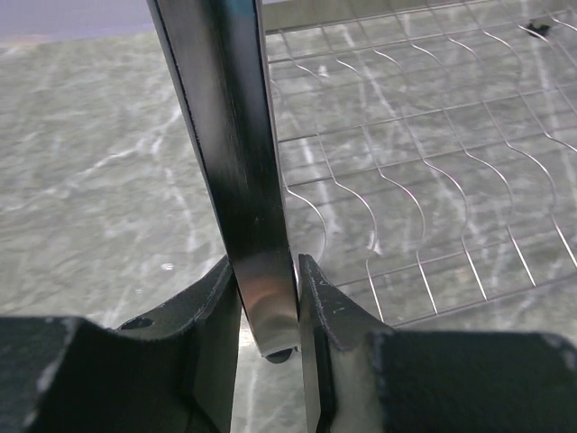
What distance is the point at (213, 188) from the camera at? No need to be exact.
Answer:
Around 3 inches
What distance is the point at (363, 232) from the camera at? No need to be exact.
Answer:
Around 12 inches
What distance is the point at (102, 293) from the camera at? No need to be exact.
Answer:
Around 11 inches
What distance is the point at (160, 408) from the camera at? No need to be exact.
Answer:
Around 2 inches
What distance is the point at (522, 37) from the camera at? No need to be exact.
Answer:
Around 16 inches
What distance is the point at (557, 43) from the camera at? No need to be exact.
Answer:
Around 16 inches
